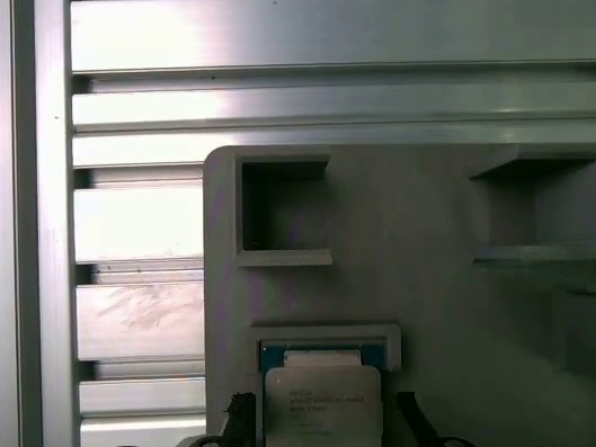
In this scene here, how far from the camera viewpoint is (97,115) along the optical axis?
18.7cm

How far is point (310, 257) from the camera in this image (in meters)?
0.14

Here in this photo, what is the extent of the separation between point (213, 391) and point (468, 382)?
10.2 centimetres

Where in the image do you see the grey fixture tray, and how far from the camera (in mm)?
[421, 242], 180 mm

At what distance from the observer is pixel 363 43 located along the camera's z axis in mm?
190

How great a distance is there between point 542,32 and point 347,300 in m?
0.14

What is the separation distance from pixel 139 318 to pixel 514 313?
0.15 metres

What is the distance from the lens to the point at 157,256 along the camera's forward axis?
7.25 inches

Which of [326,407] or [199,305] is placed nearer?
[326,407]

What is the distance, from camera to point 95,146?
0.613ft

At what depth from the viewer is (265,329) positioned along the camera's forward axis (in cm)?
16.7

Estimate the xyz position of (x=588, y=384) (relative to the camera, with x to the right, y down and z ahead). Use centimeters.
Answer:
(11.9, 6.6, 17.9)

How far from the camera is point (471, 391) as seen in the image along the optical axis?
0.583ft

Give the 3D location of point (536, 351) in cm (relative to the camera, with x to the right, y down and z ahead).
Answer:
(9.7, 5.2, 17.9)

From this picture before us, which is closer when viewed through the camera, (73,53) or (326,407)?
(326,407)

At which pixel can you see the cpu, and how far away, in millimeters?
(320, 423), 160 millimeters

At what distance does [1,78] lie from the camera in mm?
185
